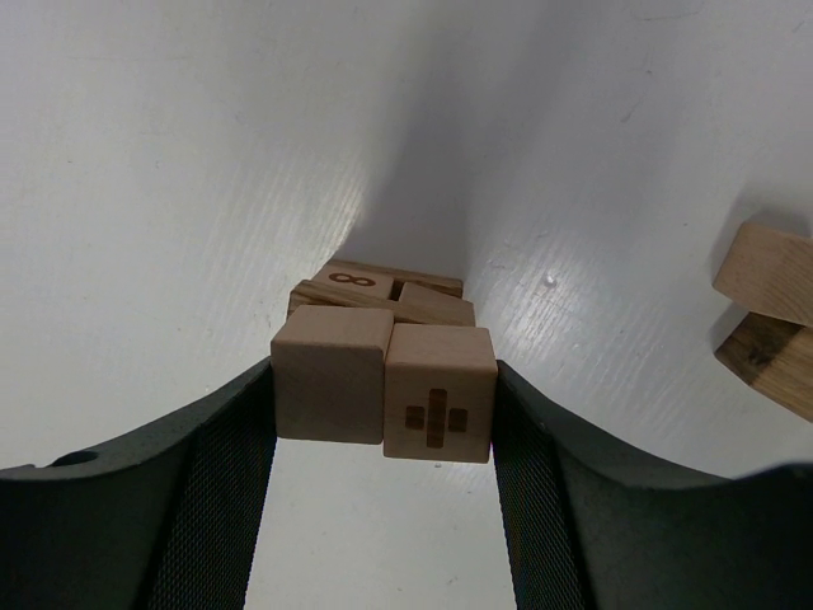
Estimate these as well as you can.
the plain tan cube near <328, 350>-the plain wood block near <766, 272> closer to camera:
the plain tan cube
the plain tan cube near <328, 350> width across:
0.030 m
